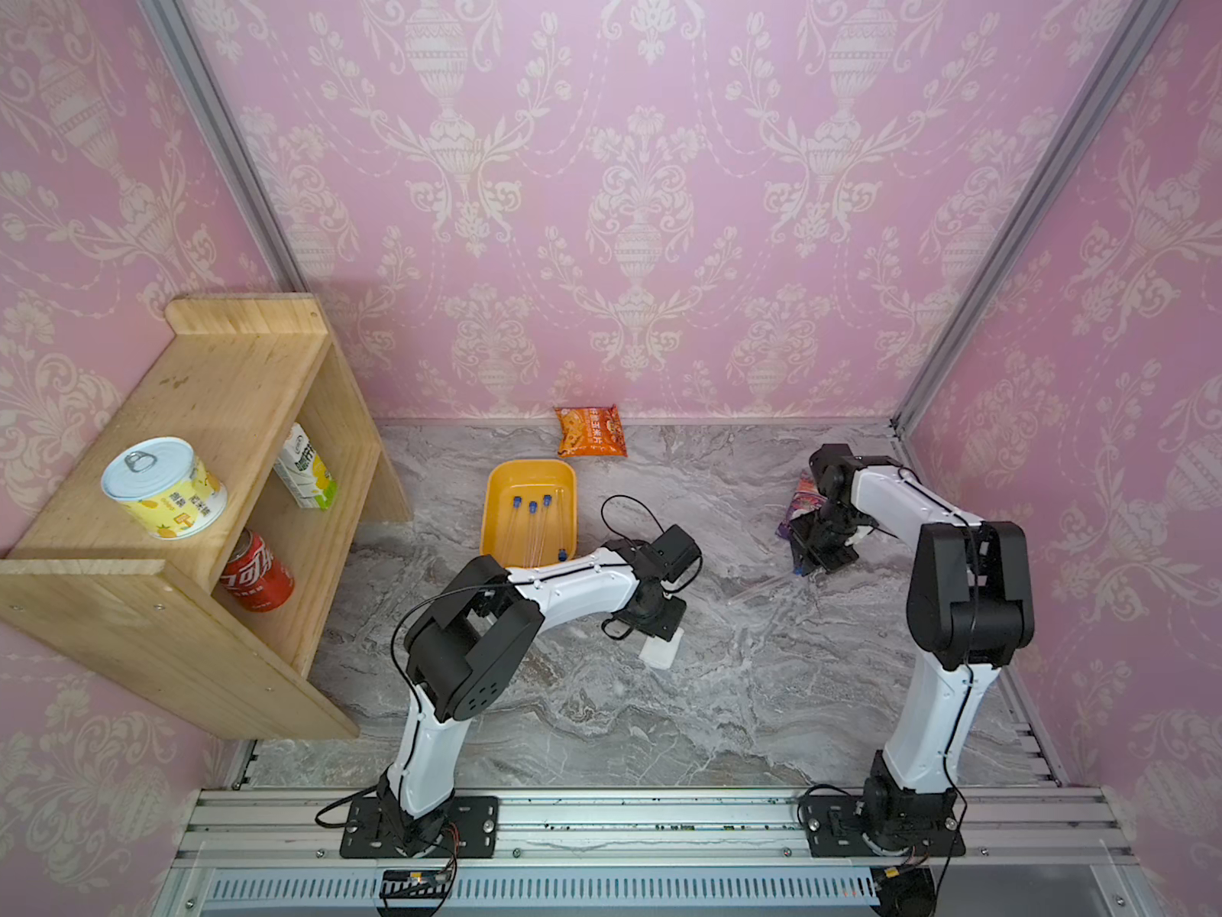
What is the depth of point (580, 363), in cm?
114.2
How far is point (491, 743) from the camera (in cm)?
82.9
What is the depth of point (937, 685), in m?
0.575
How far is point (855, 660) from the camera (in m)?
0.899
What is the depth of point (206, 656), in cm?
59.2
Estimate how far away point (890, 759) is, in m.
0.663
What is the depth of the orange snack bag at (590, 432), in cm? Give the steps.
Actual size ≈ 13.9 cm
Endpoints: (558, 433), (623, 430)
Apparent size = √((623 − 558)² + (433 − 430)²) = 65 px
Focal length ≈ 570 px
Distance from the camera = focal length × actual size ÷ apparent size = 570 × 13.9 ÷ 65 = 121.9 cm
